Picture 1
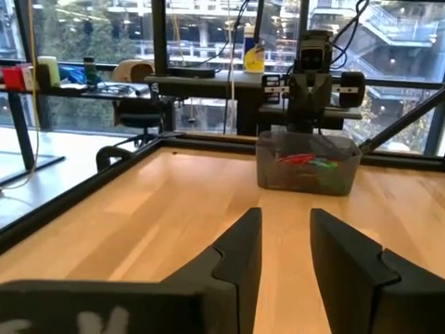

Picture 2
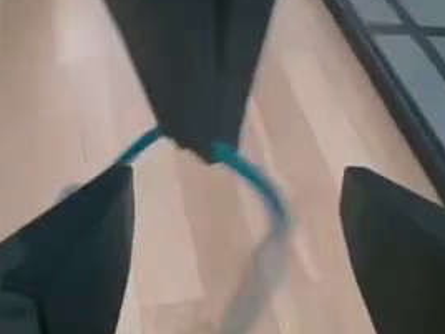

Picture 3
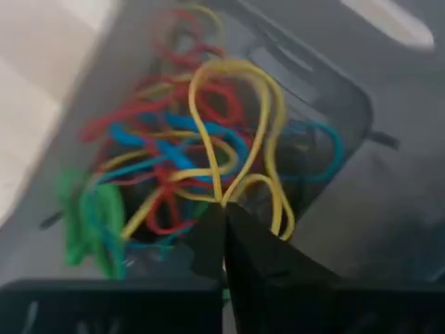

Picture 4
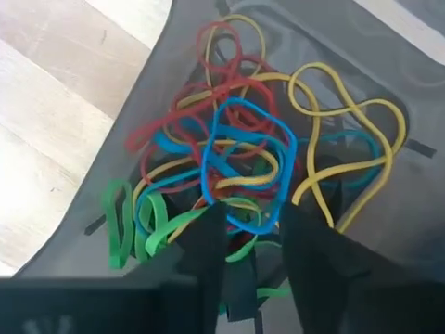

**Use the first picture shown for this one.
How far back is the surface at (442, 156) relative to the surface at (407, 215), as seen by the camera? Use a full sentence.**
The depth offset of the surface at (442, 156) relative to the surface at (407, 215) is 21.7 cm.

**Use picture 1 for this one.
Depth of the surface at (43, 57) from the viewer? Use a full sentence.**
Measured from the camera, the surface at (43, 57) is 218.0 cm away.

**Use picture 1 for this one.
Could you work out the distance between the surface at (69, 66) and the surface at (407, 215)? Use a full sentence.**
As the crow flies, the surface at (69, 66) to the surface at (407, 215) is 270.4 cm.

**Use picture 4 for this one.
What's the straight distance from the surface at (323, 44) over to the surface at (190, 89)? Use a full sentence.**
distance from the surface at (323, 44) to the surface at (190, 89) is roughly 7.2 cm

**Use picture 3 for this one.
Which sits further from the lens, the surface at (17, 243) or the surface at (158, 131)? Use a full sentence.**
Between the surface at (158, 131) and the surface at (17, 243), the object deeper in the scene is the surface at (17, 243).

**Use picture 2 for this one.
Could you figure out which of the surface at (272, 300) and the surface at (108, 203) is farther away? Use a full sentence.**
Depth comparison of the surface at (272, 300) and the surface at (108, 203): the farther is the surface at (272, 300).

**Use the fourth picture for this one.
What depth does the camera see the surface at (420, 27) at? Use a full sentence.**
From where the picture was taken, the surface at (420, 27) is about 14.4 cm away.

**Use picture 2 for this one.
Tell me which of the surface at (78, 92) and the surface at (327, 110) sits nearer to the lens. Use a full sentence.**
For the surface at (78, 92) versus the surface at (327, 110), closer to the camera is the surface at (78, 92).

